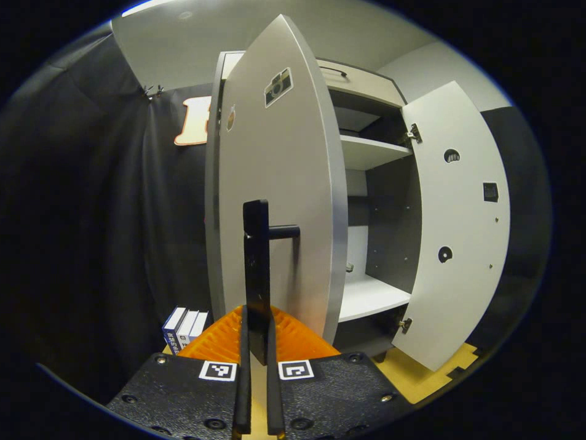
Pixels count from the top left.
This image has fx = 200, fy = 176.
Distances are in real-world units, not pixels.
The direct distance between the spot at (174, 262) and the spot at (128, 244) works out to 8.1 inches.
The 3D distance between the spot at (88, 228) and the spot at (105, 262) comes to 5.5 inches.
Along the camera's viewing axis, the spot at (224, 190) is 10.4 inches out.
The depth at the spot at (128, 244) is 19.6 inches.
Comparing the spot at (105, 262) with the spot at (322, 150), the object at greater depth is the spot at (105, 262).
Measured from the camera, the closer of the spot at (174, 262) and the spot at (88, 228) is the spot at (88, 228).
The camera sees the spot at (152, 304) at a depth of 22.0 inches.
